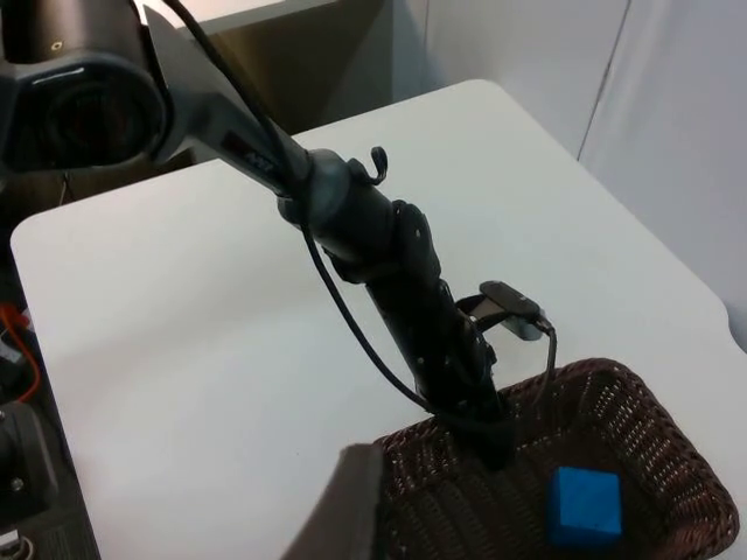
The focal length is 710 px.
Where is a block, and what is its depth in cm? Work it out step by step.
Location: (584, 505)
Edges: (547, 505), (621, 512)
Apparent size = sqrt((621 - 547)**2 + (512 - 505)**2) = 74 px
True size ~ 6.0 cm
Distance = focal length * true size / apparent size = 710 * 6.0 / 74 = 57.6 cm
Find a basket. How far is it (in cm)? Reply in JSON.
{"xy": [654, 408], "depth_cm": 65.6}
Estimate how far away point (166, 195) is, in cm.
89.8
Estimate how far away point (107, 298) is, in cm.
79.4
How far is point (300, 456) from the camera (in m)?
0.69
